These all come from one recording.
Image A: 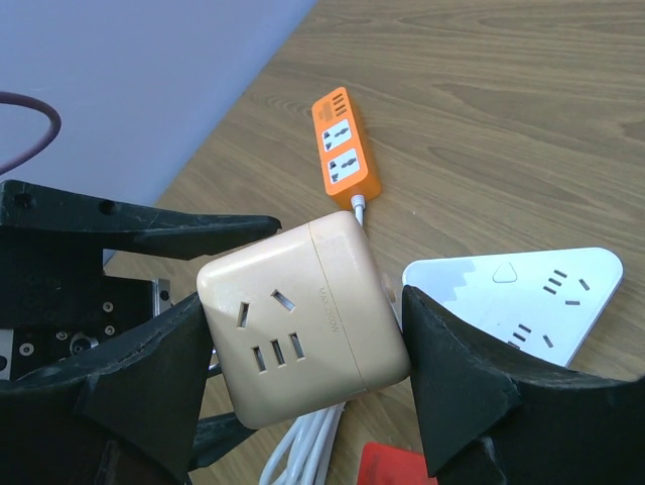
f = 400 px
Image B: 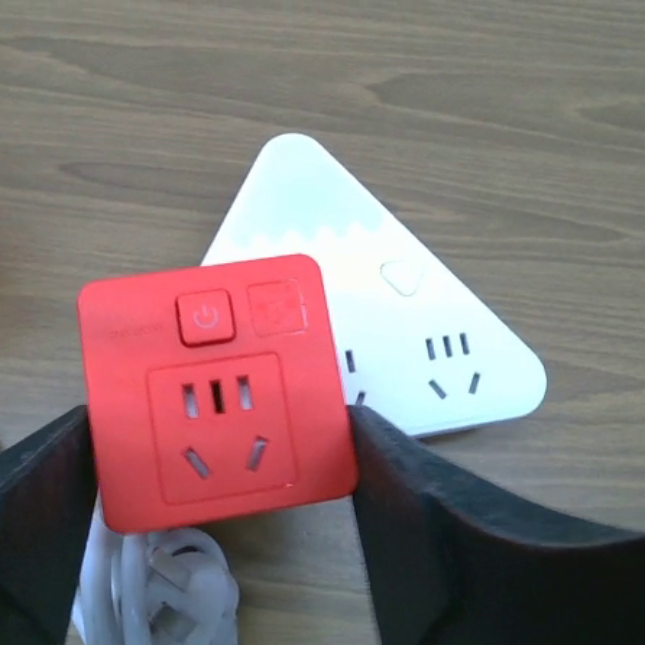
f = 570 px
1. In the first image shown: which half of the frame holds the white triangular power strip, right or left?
right
